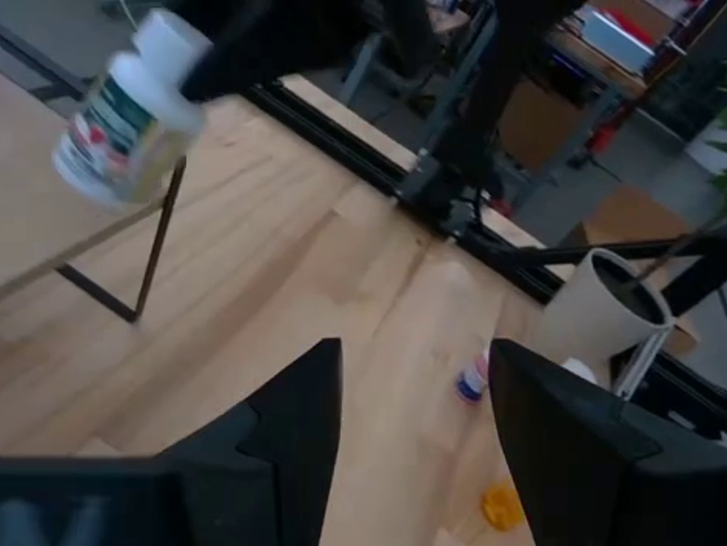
What length does the white bottle at (x=136, y=125) have?
(a) 3.9 in
(b) 5.9 in
a
In this picture, how far from the camera is the cap at (x=171, y=42)?
(a) 82.5 in
(b) 18.4 in
(c) 8.7 in
(d) 38.9 in
c
